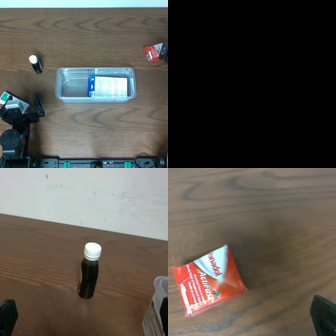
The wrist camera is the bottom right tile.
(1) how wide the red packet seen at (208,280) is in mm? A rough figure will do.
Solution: 81 mm
